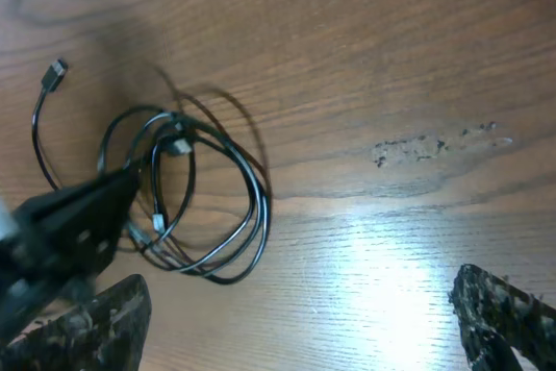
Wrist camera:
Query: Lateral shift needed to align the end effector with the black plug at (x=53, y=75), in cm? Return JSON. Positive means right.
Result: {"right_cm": -25.0}
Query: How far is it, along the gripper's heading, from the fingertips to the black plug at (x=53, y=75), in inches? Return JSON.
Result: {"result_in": 11.3}
